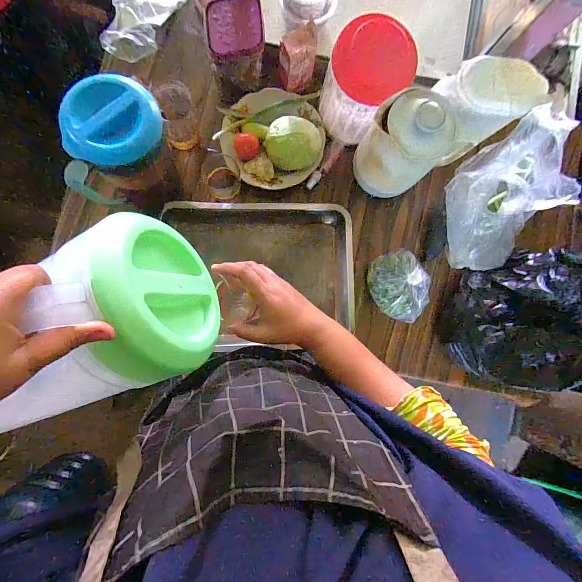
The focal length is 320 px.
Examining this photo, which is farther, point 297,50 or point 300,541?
point 297,50

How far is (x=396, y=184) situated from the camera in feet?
1.935

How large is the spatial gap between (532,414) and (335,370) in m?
1.284

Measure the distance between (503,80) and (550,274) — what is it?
35.7cm

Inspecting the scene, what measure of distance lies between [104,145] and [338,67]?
1.304 ft

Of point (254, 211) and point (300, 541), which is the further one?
point (254, 211)

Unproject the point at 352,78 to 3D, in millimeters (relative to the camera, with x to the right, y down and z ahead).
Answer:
(106, -369, 553)

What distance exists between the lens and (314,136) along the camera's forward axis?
0.612 metres

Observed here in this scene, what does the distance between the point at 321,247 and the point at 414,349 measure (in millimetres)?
299

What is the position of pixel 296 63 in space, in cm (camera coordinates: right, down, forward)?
(0.9, -41.9, 58.3)

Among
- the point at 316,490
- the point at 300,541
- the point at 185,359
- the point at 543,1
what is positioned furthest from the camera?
the point at 543,1

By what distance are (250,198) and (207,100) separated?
0.749 feet

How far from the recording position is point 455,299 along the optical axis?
2.234ft

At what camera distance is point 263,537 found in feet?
0.631

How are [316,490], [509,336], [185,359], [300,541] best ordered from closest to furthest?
1. [300,541]
2. [316,490]
3. [185,359]
4. [509,336]

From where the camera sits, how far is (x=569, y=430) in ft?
3.749

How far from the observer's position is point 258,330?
39.1cm

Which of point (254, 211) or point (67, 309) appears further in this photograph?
point (254, 211)

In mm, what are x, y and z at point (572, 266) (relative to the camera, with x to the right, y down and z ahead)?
(517, -45, 599)

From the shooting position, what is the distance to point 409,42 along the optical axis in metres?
0.526

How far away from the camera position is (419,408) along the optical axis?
0.369 metres

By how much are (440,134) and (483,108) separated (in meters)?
0.107

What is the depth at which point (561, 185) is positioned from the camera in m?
0.546
